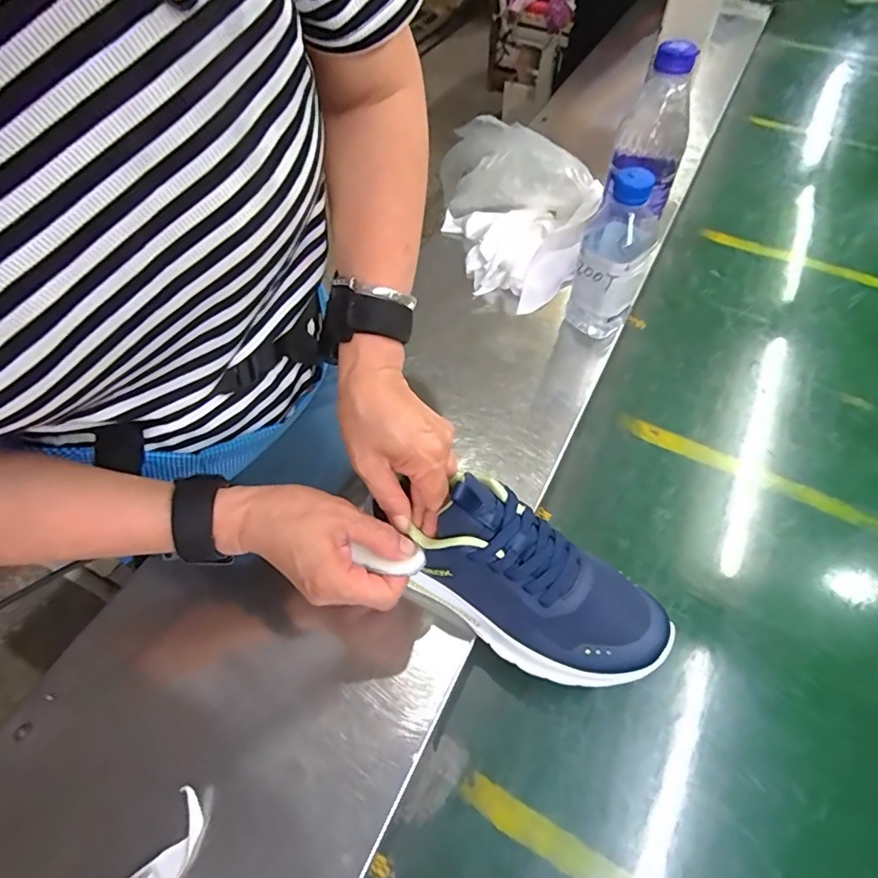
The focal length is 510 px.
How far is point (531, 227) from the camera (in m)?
0.556
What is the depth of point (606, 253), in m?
0.469
